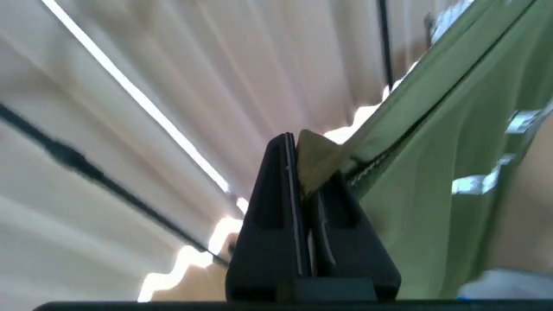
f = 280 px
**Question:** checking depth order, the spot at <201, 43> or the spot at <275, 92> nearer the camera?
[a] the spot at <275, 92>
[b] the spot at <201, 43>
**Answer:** [b] the spot at <201, 43>

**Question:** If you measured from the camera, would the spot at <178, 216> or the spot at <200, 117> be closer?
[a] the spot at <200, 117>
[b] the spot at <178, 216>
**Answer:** [a] the spot at <200, 117>

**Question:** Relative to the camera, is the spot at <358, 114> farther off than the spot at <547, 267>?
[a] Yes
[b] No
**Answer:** [a] Yes

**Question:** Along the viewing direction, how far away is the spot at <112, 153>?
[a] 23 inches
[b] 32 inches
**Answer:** [b] 32 inches

